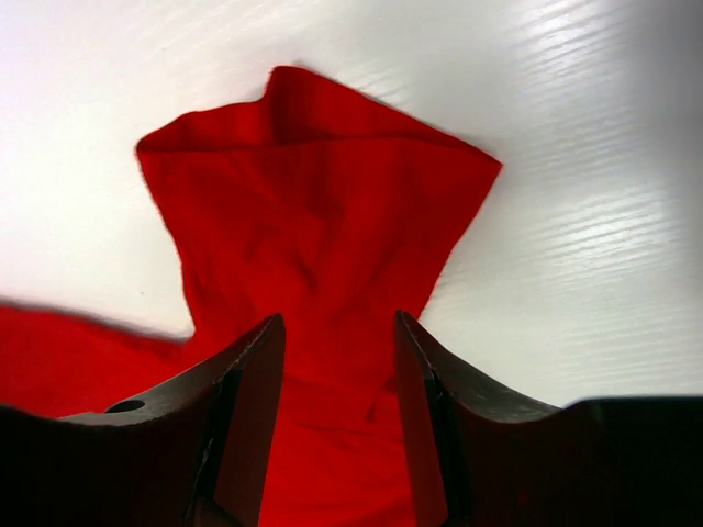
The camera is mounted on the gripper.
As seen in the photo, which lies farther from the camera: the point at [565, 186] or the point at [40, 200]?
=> The farther one is the point at [40, 200].
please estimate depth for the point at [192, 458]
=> About 6.7cm.
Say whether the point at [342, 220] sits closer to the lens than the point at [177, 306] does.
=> Yes.
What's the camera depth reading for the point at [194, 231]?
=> 18.8cm, roughly.
